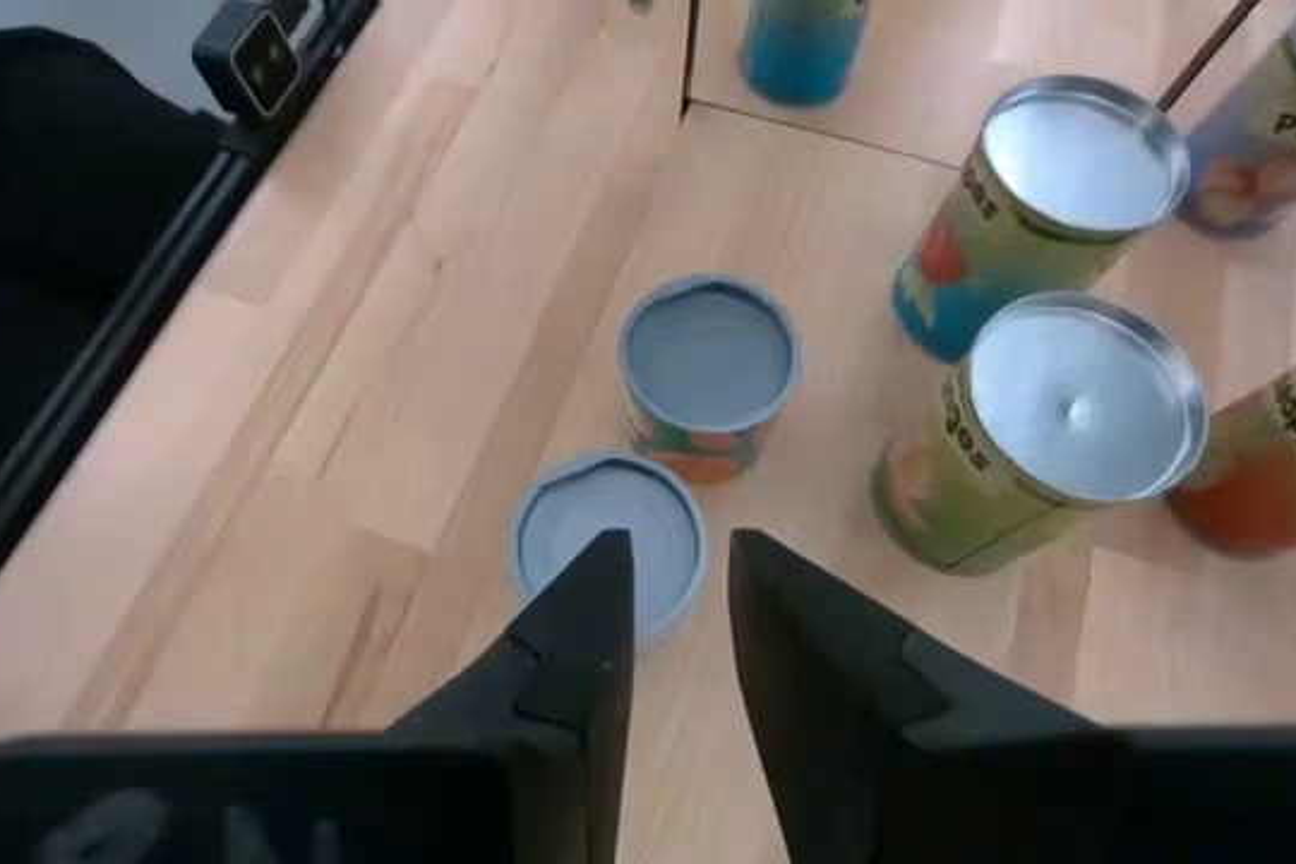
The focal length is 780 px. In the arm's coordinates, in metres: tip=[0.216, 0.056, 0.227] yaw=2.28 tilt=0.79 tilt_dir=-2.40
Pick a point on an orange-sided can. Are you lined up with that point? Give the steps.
Orange-sided can: at (1282, 483)
Where the gripper would land if lowered vertically: (653, 702)
Gap right in the picture ≈ 0.244 m
Gap up in the picture ≈ 0.078 m
Picture right, in the arm's axes = (cos(yaw), sin(yaw)) = (cos(2.28), sin(2.28)) = (-0.651, 0.759)
Picture up, in the arm's axes = (-sin(yaw), cos(yaw)) = (-0.759, -0.651)
Move = gap right * picture right + gap up * picture up = 0.244 * (-0.651, 0.759) + 0.078 * (-0.759, -0.651) = (-0.218, 0.134) m
New position = tip + move = (0.216, 0.056) + (-0.218, 0.134) = (-0.002, 0.190) m
Length of the move = sqrt((-0.218)^2 + 0.134^2) = 0.256 m
Lined up (within 0.02 m)? 0.256 >= 0.02, so no
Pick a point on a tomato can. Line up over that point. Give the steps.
Tomato can: at (1290, 130)
Where the gripper would land if lowered vertically: (653, 702)
Gap right in the picture ≈ 0.297 m
Gap up in the picture ≈ 0.247 m
Picture right, in the arm's axes = (cos(yaw), sin(yaw)) = (cos(2.28), sin(2.28)) = (-0.651, 0.759)
Picture up, in the arm's axes = (-sin(yaw), cos(yaw)) = (-0.759, -0.651)
Move = gap right * picture right + gap up * picture up = 0.297 * (-0.651, 0.759) + 0.247 * (-0.759, -0.651) = (-0.381, 0.065) m
New position = tip + move = (0.216, 0.056) + (-0.381, 0.065) = (-0.165, 0.121) m
Length of the move = sqrt((-0.381)^2 + 0.065^2) = 0.387 m
Lined up already (within 0.02 m)? 0.387 >= 0.02, so no
